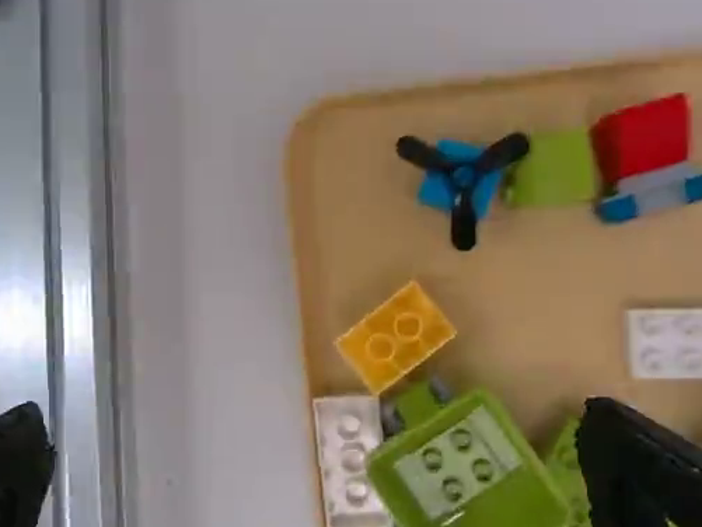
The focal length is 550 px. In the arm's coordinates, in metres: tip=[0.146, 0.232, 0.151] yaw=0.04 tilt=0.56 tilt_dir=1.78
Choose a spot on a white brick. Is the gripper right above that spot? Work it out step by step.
White brick: pixel (351, 459)
Going straight down, the gripper lands at: (353, 335)
Error right in the picture ≈ -0.002 m
Error up in the picture ≈ -0.061 m
Picture right, in the arm's axes = (cos(yaw), sin(yaw)) = (cos(0.04), sin(0.04)) = (0.999, 0.040)
Picture up, in the arm's axes = (-sin(yaw), cos(yaw)) = (-0.040, 0.999)
Move = error right · picture right + error up · picture up = -0.002 · (0.999, 0.040) + (-0.061) · (-0.040, 0.999) = (0.000, -0.061) m
New position = tip + move = (0.146, 0.232) + (0.000, -0.061) = (0.146, 0.171) m
Length of the move = √(0.000² + (-0.061)²) = 0.061 m
Lined up (within 0.02 m)? 0.061 ≥ 0.02, so no
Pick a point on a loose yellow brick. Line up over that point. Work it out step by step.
Loose yellow brick: pixel (398, 337)
Going straight down, the gripper lands at: (353, 335)
Error right in the picture ≈ 0.022 m
Error up in the picture ≈ -0.001 m
Picture right, in the arm's axes = (cos(yaw), sin(yaw)) = (cos(0.04), sin(0.04)) = (0.999, 0.040)
Picture up, in the arm's axes = (-sin(yaw), cos(yaw)) = (-0.040, 0.999)
Move = error right · picture right + error up · picture up = 0.022 · (0.999, 0.040) + (-0.001) · (-0.040, 0.999) = (0.022, 0.000) m
New position = tip + move = (0.146, 0.232) + (0.022, 0.000) = (0.168, 0.232) m
Length of the move = √(0.022² + 0.000²) = 0.022 m
Lined up before the move (within 0.02 m)? 0.022 ≥ 0.02, so no
